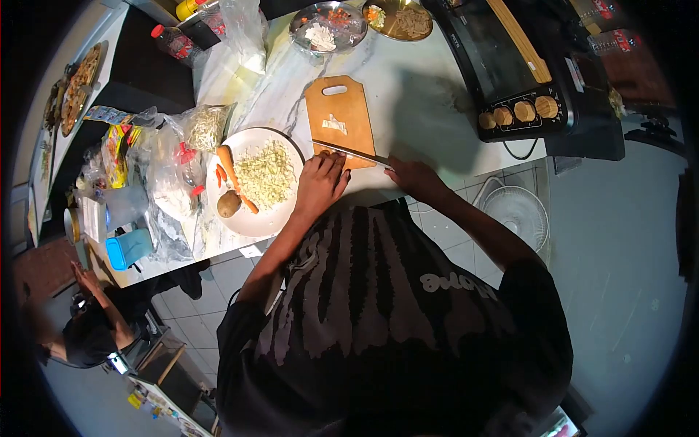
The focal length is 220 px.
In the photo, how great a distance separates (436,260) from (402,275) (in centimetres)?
5.4

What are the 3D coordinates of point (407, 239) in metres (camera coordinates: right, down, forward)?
(0.082, 0.022, 0.330)

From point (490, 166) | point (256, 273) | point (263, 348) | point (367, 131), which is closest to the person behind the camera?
point (263, 348)

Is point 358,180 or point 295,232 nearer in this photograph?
point 295,232

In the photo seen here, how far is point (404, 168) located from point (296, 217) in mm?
246

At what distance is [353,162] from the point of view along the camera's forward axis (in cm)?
49.5

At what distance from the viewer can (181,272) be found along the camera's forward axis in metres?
1.09

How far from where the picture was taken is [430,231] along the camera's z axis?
153.2cm

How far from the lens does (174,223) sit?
498 mm

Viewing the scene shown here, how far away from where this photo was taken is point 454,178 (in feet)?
1.79

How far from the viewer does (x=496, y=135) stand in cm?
43.8

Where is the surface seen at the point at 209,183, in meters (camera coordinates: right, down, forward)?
(-0.358, -0.105, 0.472)

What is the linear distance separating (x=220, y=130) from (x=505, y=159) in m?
0.77

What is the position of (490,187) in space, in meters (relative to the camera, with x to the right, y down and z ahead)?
(1.051, -0.289, 1.463)

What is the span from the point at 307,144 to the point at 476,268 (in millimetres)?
1697

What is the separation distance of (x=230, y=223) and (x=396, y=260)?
0.42m

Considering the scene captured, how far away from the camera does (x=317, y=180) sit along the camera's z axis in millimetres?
428

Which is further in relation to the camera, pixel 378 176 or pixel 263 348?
pixel 378 176

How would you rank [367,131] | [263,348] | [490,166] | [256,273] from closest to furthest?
[263,348] < [256,273] < [367,131] < [490,166]

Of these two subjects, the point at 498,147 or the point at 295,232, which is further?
the point at 498,147

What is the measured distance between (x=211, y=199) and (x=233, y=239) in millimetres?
120

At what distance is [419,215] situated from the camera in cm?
150.5

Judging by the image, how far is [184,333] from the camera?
1.60m
